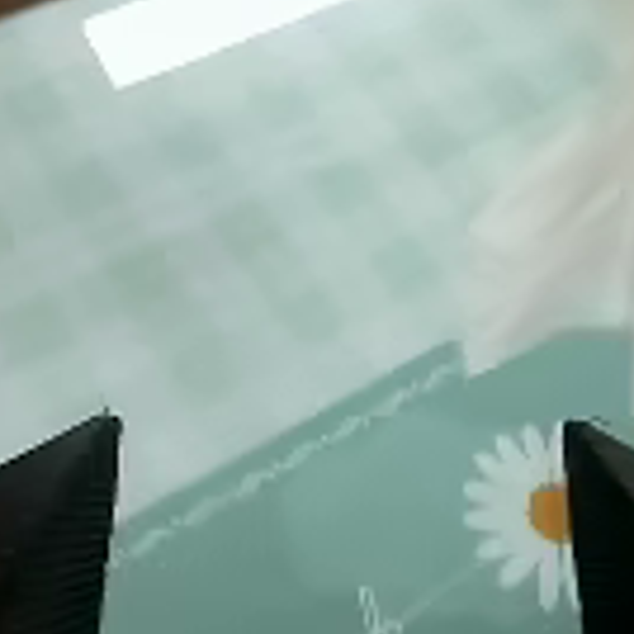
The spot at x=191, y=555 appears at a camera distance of 66.0 cm.
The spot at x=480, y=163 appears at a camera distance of 81.1 cm.
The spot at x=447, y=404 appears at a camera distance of 72.3 cm.
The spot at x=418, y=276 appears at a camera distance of 76.3 cm.
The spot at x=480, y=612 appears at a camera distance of 66.6 cm.
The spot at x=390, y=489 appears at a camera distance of 69.3 cm.
